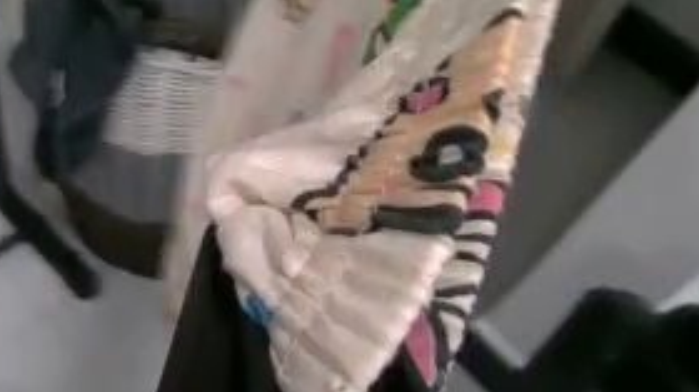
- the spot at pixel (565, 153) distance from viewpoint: 148 cm.
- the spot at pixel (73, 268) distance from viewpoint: 107 cm.
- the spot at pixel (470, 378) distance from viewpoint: 114 cm.
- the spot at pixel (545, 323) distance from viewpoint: 106 cm.
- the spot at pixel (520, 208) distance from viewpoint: 138 cm.
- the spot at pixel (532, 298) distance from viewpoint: 106 cm.
